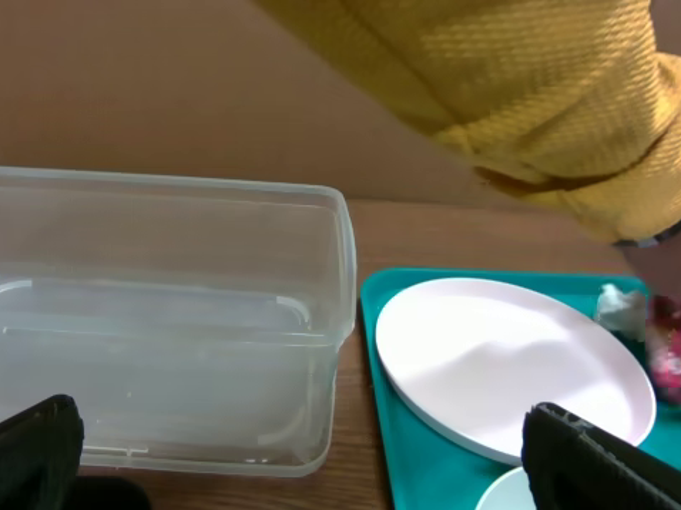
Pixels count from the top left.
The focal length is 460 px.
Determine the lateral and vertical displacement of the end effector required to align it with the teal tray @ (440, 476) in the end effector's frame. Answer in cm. 7.9 cm to the right, 15.9 cm down.
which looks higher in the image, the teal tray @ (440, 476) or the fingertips The fingertips.
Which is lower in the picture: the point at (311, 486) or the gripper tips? The point at (311, 486).
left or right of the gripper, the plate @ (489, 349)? Right.
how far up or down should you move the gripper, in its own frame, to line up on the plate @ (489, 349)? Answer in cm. 14.9 cm down.
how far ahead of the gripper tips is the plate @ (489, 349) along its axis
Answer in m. 0.220 m.
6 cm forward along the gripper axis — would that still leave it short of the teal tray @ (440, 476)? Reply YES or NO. YES.
